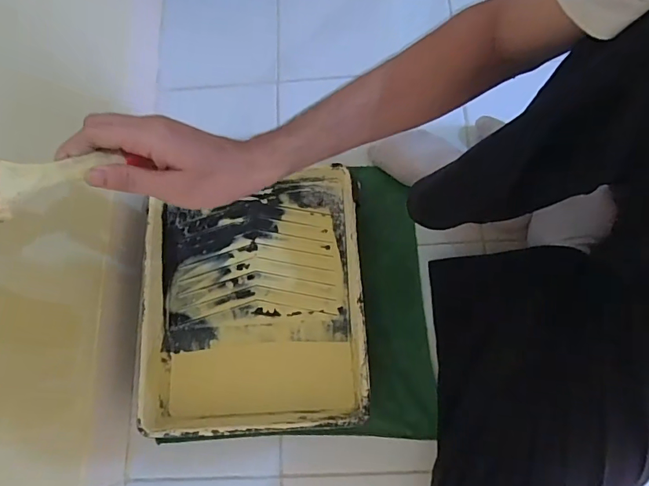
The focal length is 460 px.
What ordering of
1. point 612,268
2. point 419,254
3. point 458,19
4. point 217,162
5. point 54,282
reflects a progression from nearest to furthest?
point 217,162 < point 458,19 < point 54,282 < point 612,268 < point 419,254

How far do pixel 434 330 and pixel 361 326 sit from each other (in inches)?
4.59

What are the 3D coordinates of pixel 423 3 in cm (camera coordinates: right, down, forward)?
(17.7, -42.7, 81.1)

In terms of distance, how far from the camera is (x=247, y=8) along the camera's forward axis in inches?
32.33

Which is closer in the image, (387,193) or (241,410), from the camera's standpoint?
(241,410)

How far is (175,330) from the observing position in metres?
0.623

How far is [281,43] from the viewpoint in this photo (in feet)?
2.599

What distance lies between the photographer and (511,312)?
59.6cm

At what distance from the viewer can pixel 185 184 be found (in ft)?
1.142

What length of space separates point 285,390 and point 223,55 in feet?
1.830

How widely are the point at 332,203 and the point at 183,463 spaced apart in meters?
0.398

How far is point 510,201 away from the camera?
0.493m

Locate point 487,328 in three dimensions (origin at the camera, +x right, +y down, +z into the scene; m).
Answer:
(0.213, 0.113, 0.597)

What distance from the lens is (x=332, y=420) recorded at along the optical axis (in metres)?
0.541

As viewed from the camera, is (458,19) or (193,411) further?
(193,411)

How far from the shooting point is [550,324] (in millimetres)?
580

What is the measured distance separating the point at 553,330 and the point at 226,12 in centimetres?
73.8

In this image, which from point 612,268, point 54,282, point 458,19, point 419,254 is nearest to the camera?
point 458,19

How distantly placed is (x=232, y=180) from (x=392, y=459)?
1.415 ft

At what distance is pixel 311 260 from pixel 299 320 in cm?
8.4

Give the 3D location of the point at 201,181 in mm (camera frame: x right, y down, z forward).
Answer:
(-95, -47, 353)

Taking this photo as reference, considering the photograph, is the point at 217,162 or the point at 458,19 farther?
the point at 458,19

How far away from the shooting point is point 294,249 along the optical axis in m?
0.637
